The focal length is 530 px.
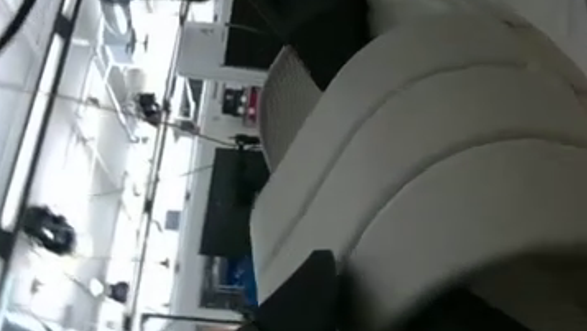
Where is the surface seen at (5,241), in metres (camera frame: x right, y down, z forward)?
(-1.327, 0.351, 2.489)

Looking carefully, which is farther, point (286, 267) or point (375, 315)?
point (286, 267)

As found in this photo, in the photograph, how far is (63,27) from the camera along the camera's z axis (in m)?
2.964

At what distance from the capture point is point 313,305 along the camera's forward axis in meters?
0.079

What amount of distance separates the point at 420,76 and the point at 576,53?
2388 mm

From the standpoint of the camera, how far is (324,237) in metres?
0.110

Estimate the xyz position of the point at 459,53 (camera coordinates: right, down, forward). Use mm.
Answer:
(37, -25, 117)

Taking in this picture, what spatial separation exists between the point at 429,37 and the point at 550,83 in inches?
1.13

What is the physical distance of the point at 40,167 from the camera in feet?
9.066

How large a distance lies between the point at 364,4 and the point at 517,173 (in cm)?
9.2

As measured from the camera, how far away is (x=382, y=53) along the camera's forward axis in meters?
0.126

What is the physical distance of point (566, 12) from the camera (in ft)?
7.458

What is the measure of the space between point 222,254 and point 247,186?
42.9 cm

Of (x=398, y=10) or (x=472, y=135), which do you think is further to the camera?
(x=398, y=10)

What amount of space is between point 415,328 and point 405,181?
0.091ft

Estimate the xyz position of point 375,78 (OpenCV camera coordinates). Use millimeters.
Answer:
(19, -20, 123)

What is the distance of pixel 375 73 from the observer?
12.4 cm

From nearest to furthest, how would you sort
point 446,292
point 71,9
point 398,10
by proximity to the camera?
point 446,292, point 398,10, point 71,9

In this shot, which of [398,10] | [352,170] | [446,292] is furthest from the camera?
[398,10]

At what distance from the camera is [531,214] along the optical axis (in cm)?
8.3

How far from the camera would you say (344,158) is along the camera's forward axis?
0.384 ft
